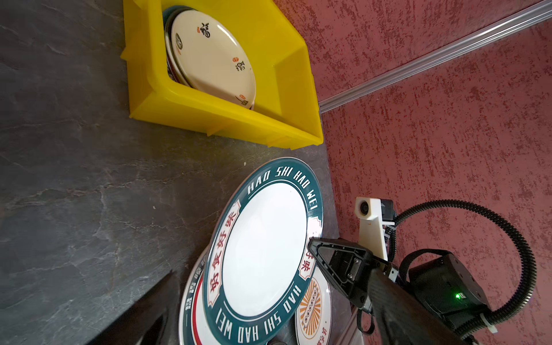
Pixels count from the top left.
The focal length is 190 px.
Distance the end effector must still advance to draw level with the yellow plastic bin near (279, 124)?
=> 0.232 metres
In the left-right direction, how far is the yellow plastic bin near (279, 124) from the fingers?
=> right 0.008 metres
How far does the TCP still need to travel forward to reach the level of the teal-banded plate near (259, 268)?
=> 0.078 metres
How far off is the cream plate near (313, 314) from whoever took this picture?
=> 0.443 metres
How far laterally do the gripper fingers have to travel to be aligned with the teal-banded plate near (259, 268)?
=> left 0.015 metres
From the hand camera, give the yellow plastic bin near (279, 124)'s vertical offset from the gripper centerline.
=> up 0.014 metres
